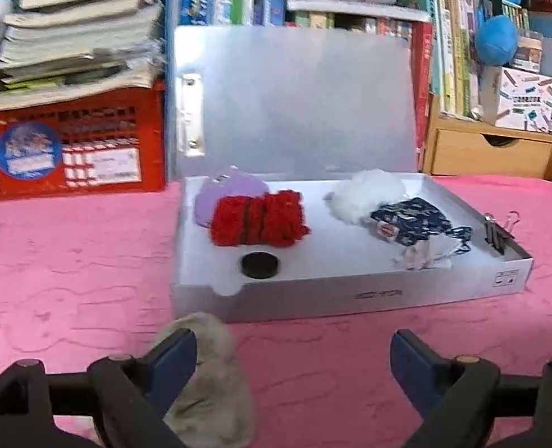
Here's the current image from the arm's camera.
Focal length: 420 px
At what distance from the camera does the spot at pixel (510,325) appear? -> 0.292 m.
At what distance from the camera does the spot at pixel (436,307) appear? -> 0.313 m.
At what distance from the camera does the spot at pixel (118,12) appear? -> 0.429 m.
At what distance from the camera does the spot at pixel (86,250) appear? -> 0.382 m.
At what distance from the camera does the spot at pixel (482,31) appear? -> 0.545 m.
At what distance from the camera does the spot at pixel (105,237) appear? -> 0.408 m.
